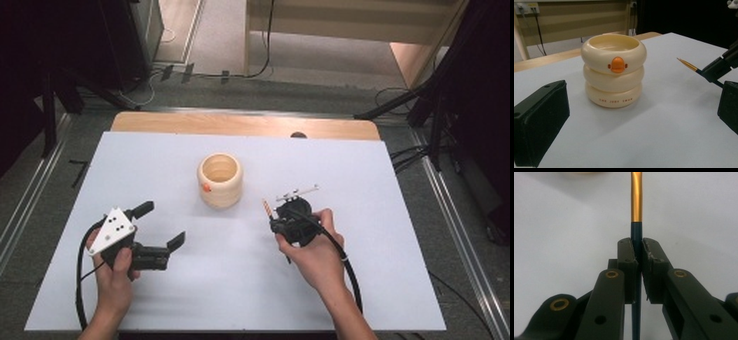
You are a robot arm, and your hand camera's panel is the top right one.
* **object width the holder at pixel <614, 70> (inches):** 3.8
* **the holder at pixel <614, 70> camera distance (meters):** 0.204
